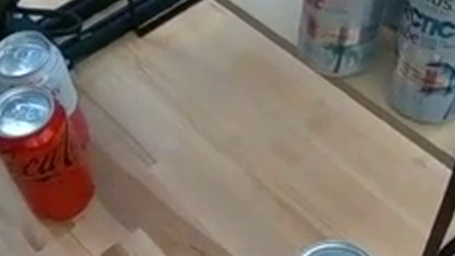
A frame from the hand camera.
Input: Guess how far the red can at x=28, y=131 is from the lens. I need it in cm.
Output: ~50.7 centimetres.
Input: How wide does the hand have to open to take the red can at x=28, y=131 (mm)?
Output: ~60 millimetres.
